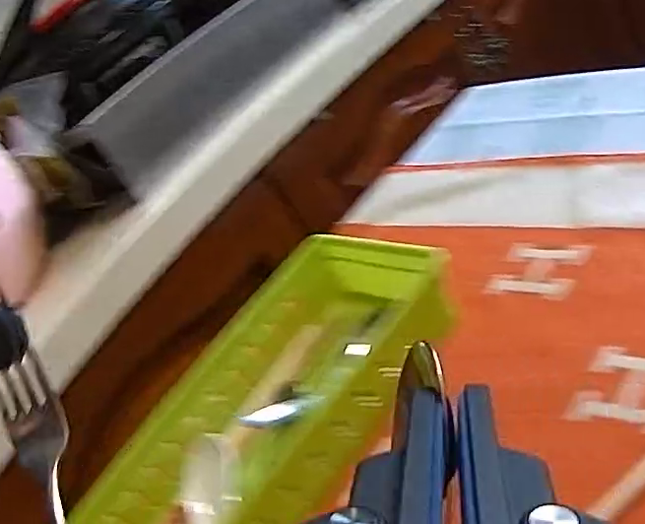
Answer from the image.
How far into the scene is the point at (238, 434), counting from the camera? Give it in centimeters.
36.7cm.
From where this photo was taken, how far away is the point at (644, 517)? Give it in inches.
7.7in.
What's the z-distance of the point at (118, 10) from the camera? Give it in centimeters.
63.8cm.
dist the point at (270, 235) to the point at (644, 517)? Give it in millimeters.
447mm.
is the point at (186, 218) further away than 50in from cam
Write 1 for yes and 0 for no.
0
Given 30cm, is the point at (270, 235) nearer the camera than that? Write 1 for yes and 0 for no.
0
